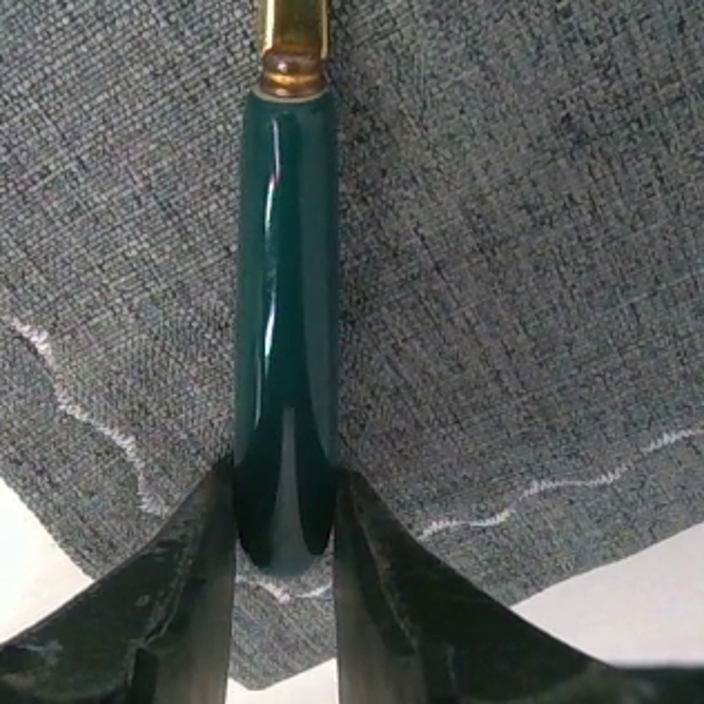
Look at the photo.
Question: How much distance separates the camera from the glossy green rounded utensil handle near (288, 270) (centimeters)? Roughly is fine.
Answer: 11

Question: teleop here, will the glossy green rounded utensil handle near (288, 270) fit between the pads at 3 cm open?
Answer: yep

